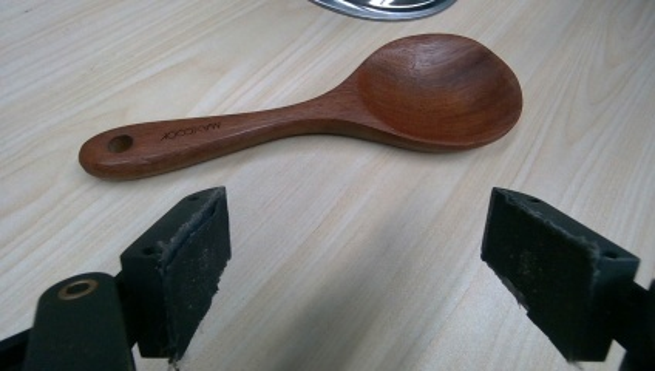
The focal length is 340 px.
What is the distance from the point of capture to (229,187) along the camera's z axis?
149mm

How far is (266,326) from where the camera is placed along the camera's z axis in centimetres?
12.5

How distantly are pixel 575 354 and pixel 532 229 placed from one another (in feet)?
0.082

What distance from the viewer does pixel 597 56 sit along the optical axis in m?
0.224

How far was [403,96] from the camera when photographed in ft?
0.563

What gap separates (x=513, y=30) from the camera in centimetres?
22.7

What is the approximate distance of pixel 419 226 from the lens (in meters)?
0.151

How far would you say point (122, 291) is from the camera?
6.2cm

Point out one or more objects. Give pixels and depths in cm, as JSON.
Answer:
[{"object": "dark wooden spoon", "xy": [309, 116], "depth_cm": 15.5}]

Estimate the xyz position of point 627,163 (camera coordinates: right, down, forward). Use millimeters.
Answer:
(168, -12, 184)

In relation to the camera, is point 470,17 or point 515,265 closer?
point 515,265

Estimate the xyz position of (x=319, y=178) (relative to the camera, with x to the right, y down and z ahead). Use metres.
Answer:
(-0.003, -0.003, 0.156)

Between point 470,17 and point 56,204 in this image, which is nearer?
point 56,204

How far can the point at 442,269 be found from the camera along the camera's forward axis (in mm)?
143

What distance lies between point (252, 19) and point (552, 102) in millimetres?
187

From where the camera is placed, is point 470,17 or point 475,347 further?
point 470,17

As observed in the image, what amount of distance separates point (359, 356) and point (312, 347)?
0.058 ft

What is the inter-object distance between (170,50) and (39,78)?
0.063 meters
